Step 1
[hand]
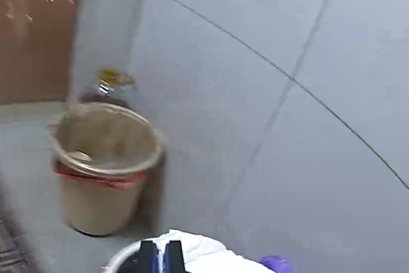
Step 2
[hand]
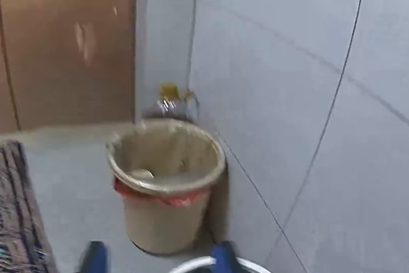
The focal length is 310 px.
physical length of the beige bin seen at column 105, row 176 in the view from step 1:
13.8 inches
